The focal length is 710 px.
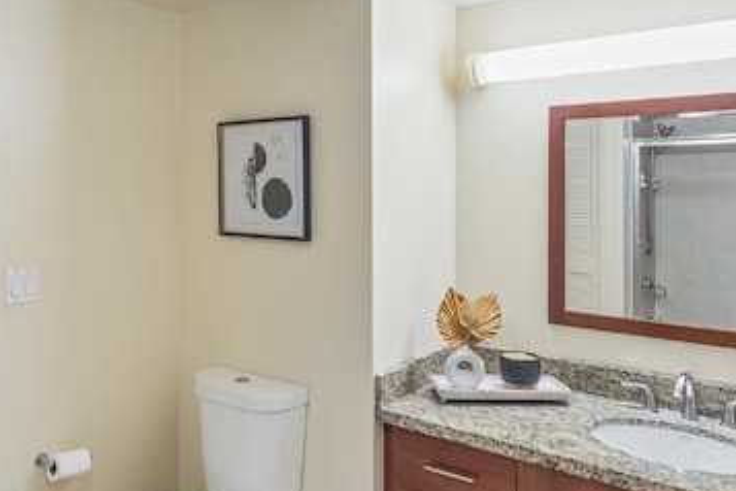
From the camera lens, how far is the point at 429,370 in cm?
245

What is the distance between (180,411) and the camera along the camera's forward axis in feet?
8.79

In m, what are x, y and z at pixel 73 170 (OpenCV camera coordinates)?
(-0.97, -0.25, 2.28)

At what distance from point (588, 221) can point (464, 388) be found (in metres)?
0.69

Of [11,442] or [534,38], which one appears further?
[534,38]

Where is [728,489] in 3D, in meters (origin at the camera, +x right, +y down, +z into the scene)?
(0.81, 0.56, 1.68)

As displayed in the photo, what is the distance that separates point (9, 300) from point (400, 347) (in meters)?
1.25

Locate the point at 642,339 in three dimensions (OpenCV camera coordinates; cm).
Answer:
(85, 30, 235)

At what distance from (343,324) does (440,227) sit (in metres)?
0.56

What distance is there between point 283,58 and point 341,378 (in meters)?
1.06

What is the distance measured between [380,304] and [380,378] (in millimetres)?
229

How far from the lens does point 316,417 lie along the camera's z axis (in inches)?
90.4

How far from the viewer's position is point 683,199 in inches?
90.3

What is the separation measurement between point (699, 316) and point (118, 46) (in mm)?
2055

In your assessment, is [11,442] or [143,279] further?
[143,279]

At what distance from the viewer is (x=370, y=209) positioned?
2.19 m

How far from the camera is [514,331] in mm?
2584

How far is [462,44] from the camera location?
2655 mm

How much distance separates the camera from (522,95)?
8.34 feet

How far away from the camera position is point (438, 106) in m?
2.55
